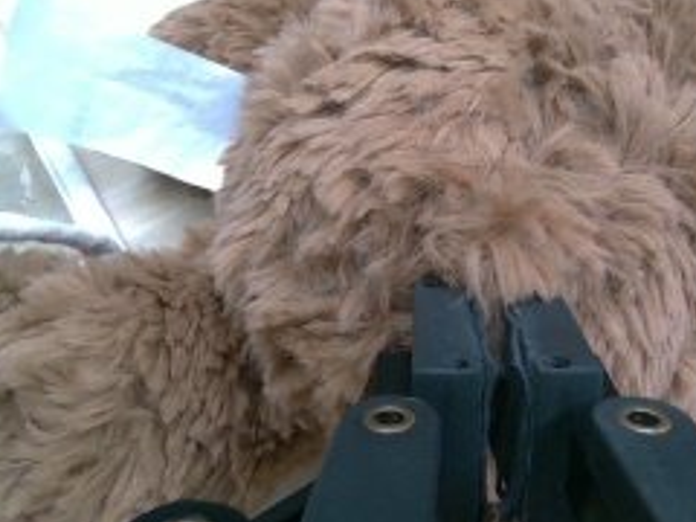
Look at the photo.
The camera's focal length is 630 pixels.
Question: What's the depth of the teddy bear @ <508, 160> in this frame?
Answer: I'd say 11.9 centimetres.

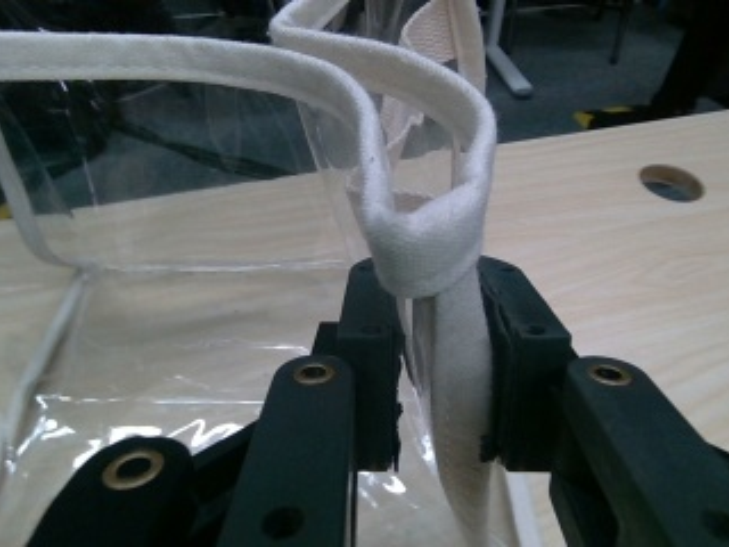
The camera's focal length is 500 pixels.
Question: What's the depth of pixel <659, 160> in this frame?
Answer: I'd say 40.6 centimetres.

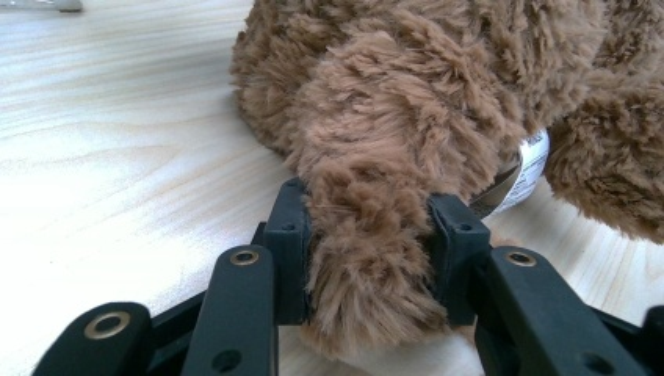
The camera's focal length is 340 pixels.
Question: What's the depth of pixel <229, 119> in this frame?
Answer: I'd say 15.8 centimetres.

